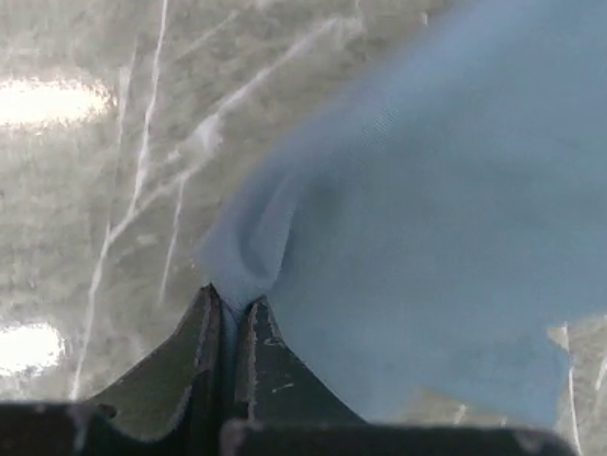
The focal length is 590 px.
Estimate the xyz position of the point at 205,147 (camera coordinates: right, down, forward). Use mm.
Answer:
(-45, -37, 270)

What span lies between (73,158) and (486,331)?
225 millimetres

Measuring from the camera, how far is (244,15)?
0.27m

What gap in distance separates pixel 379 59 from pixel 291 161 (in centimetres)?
6.8

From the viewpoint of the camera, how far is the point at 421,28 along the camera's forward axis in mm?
295

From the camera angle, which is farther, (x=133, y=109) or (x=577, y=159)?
(x=577, y=159)

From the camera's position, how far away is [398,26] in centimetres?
29.1

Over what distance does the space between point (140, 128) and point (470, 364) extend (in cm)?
20.7

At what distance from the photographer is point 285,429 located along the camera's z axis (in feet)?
0.11

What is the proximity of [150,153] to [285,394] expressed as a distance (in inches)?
7.87

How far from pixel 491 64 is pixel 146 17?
0.17 m

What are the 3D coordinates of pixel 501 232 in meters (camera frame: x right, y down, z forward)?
(0.102, 0.002, 0.313)

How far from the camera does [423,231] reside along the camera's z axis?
0.30 metres

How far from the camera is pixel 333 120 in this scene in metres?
0.28

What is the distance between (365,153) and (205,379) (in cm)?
20.9

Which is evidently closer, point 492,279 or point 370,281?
point 370,281

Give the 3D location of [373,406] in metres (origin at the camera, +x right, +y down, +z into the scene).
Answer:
(0.035, 0.091, 0.303)

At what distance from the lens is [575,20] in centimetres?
30.6

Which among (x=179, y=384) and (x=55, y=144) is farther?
(x=55, y=144)

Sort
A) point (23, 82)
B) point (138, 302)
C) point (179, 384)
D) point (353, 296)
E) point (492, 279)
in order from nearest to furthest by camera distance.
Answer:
1. point (179, 384)
2. point (23, 82)
3. point (138, 302)
4. point (353, 296)
5. point (492, 279)

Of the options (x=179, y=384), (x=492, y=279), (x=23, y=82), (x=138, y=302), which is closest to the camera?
(x=179, y=384)

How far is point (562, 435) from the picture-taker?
0.34 metres

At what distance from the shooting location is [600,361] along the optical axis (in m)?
0.35
